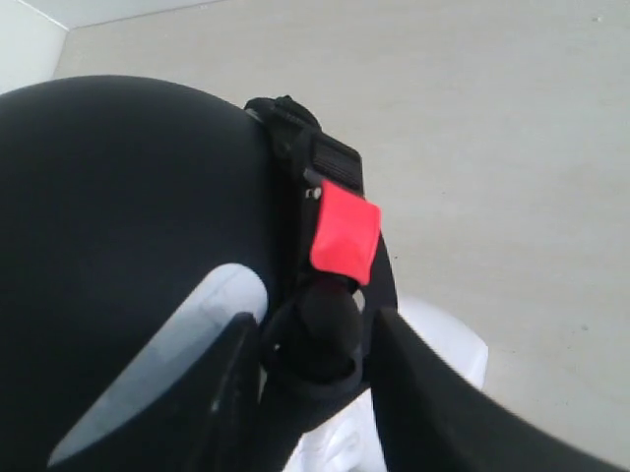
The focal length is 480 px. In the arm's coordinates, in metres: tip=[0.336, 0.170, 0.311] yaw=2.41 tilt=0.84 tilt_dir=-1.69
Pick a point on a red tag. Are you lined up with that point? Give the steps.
Red tag: pixel (338, 255)
Going straight down, the gripper lands at: (319, 353)
Offset right in the picture ≈ 0.003 m
Offset up in the picture ≈ 0.025 m
Picture right, in the arm's axes = (cos(yaw), sin(yaw)) = (cos(2.41), sin(2.41)) = (-0.744, 0.668)
Picture up, in the arm's axes = (-sin(yaw), cos(yaw)) = (-0.668, -0.744)
Move = offset right × picture right + offset up × picture up = 0.003 × (-0.744, 0.668) + 0.025 × (-0.668, -0.744) = (-0.019, -0.017) m
Target = tip + move = (0.336, 0.170) + (-0.019, -0.017) = (0.317, 0.153) m
Length of the move = √((-0.019)² + (-0.017)²) = 0.025 m
Lined up (within 0.02 m)? 0.025 ≥ 0.02, so no
